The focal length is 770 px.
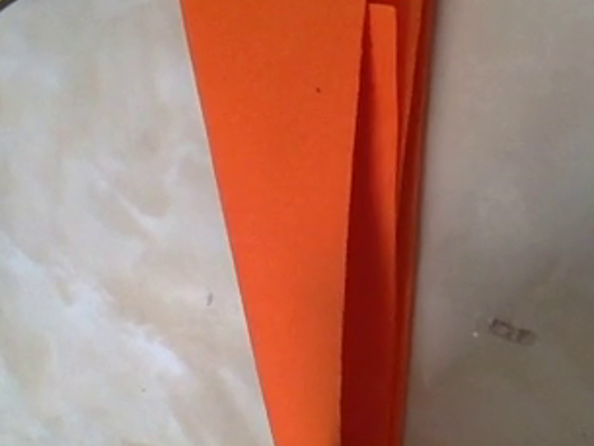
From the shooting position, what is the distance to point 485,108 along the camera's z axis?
0.079m

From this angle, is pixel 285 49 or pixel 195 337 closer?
pixel 285 49

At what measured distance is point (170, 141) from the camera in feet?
0.387

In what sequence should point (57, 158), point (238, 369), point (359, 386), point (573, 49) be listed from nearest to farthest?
point (573, 49) < point (359, 386) < point (238, 369) < point (57, 158)

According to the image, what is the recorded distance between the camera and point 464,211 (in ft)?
0.272

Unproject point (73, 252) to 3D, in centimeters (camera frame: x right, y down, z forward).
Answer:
(-4.1, 0.5, 14.5)

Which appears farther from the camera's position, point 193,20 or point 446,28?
point 193,20

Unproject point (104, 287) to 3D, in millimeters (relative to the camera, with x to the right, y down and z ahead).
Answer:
(-34, 12, 139)

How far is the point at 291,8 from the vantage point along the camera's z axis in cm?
9.3

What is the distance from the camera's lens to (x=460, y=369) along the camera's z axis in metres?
0.087

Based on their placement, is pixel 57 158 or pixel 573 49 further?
pixel 57 158

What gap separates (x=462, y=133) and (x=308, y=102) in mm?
20

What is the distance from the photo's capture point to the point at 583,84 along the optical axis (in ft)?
0.234

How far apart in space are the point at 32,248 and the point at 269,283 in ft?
0.236

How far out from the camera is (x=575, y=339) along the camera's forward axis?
7.6cm

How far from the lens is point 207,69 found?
10.6 cm

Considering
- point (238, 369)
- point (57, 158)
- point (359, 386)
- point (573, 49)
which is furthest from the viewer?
point (57, 158)

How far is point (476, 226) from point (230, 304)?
45 millimetres

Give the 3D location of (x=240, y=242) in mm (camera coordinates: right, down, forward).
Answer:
(-8, 3, 106)

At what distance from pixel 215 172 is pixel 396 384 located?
1.61 inches

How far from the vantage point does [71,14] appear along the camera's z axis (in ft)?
0.430

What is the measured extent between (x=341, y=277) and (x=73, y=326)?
7.6 centimetres
